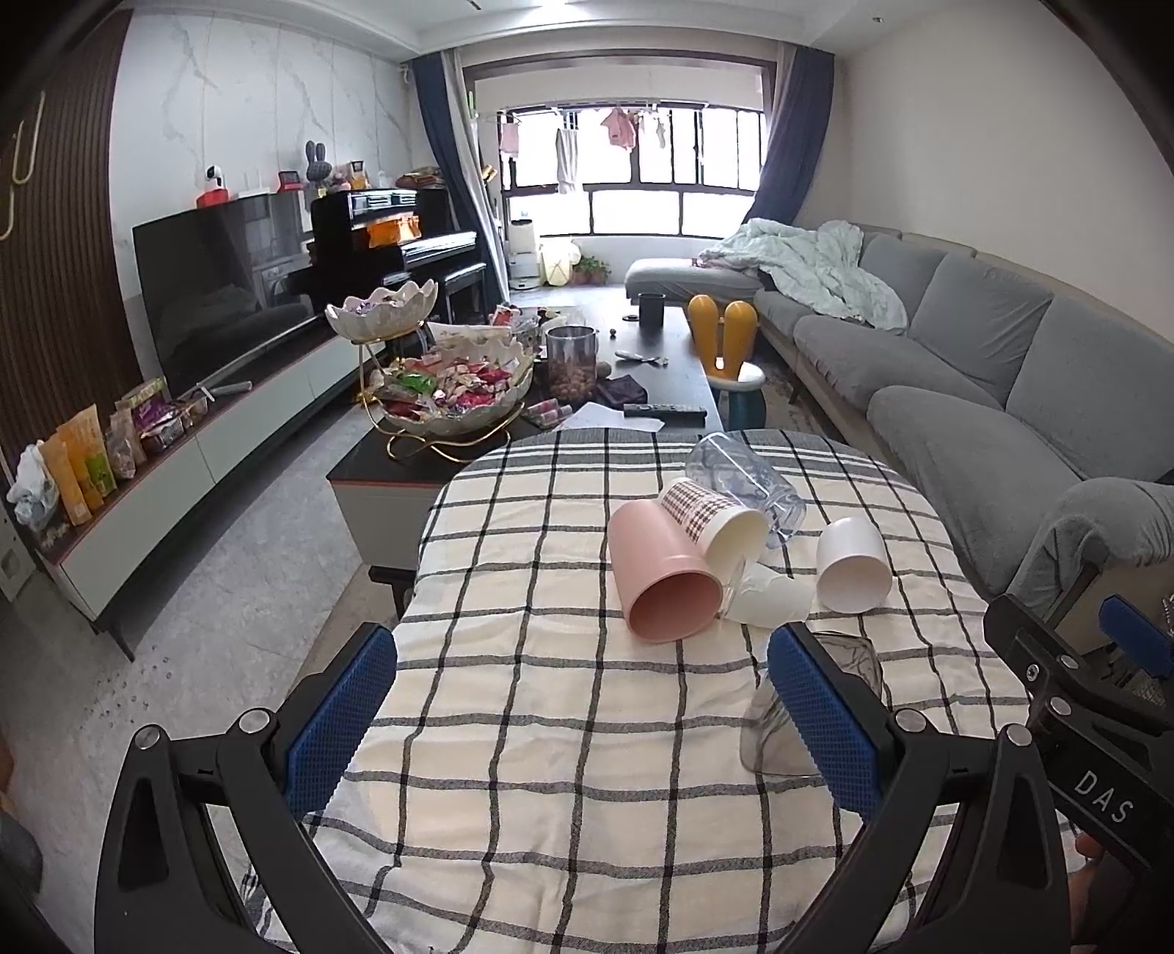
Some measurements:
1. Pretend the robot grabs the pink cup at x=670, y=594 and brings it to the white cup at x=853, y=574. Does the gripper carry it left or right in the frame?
right
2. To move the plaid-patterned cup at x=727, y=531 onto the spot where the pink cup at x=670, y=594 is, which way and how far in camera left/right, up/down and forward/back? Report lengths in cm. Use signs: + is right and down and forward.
(-4.6, 4.9, 0.1)
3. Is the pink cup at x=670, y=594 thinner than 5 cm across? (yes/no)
No
